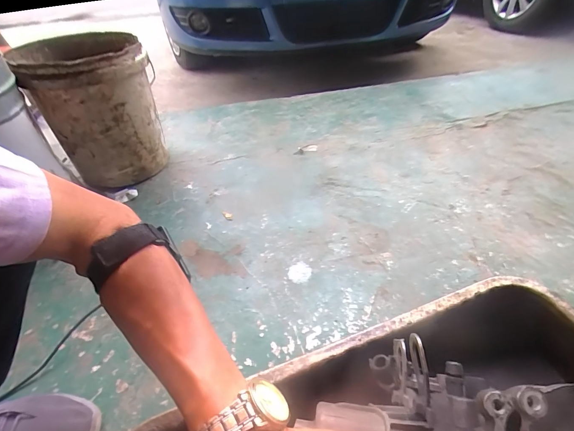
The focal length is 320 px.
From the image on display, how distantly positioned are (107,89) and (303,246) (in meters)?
0.54

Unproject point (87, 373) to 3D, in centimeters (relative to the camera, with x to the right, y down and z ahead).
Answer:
(-32.0, 25.4, 50.3)

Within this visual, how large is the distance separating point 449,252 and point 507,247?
4.73 inches

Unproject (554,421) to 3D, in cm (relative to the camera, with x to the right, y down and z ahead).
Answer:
(17.2, 13.3, 19.8)

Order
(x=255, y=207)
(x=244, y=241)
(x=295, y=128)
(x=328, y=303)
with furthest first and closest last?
(x=295, y=128) > (x=255, y=207) > (x=244, y=241) > (x=328, y=303)

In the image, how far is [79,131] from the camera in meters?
0.72

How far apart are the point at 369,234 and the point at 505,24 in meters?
2.02

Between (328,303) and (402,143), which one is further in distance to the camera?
(402,143)

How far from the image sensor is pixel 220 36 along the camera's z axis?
1267mm

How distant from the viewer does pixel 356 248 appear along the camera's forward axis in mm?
671

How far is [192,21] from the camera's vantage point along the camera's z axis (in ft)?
4.46

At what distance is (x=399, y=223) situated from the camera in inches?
28.38

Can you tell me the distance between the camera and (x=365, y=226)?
2.358ft

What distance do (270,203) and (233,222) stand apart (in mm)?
111

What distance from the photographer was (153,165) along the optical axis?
33.46 inches

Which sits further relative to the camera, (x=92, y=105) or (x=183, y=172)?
(x=183, y=172)

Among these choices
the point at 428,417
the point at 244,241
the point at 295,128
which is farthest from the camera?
the point at 295,128

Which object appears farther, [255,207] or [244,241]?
[255,207]

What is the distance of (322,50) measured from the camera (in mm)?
1273

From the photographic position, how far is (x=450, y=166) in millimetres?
868

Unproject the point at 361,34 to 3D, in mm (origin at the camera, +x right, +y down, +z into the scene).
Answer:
(283, -682, 1230)

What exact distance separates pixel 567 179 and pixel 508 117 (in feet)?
1.01

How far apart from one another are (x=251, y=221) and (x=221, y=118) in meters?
0.54
